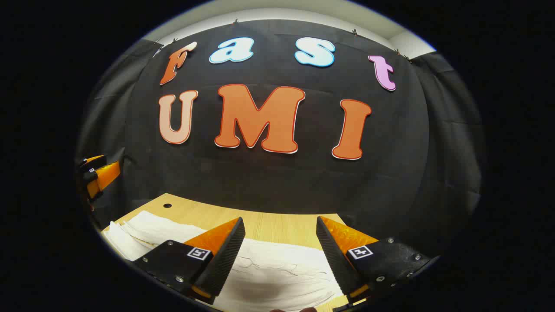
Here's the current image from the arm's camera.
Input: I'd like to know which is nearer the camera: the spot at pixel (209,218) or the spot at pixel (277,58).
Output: spot at pixel (277,58)
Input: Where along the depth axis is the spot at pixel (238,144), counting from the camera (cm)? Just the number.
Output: 55.2
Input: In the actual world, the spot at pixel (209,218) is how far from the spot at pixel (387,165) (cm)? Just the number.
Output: 97.0
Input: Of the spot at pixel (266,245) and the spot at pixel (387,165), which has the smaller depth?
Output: spot at pixel (266,245)
